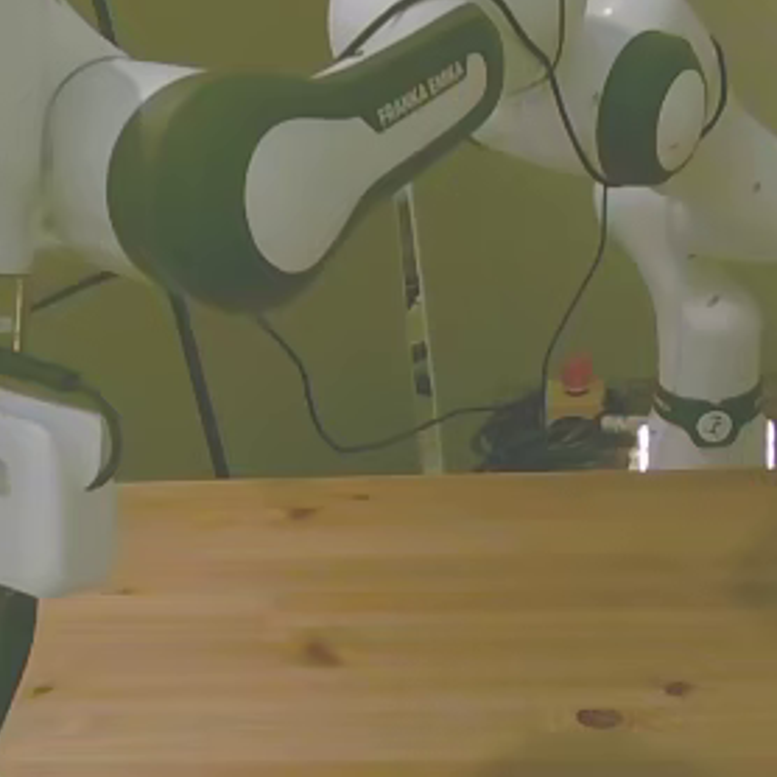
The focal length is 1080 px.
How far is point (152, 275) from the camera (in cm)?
46.5
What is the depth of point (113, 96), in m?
0.445
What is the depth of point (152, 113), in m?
0.428
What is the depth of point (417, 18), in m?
0.541
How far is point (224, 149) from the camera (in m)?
0.421
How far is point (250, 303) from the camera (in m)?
0.463
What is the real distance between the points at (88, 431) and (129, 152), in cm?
11.2
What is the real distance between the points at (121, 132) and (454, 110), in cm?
17.7
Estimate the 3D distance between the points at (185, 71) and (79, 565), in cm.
20.8
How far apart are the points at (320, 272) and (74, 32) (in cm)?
14.2
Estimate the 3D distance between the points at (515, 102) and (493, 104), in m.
0.189
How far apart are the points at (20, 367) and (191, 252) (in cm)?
8.4
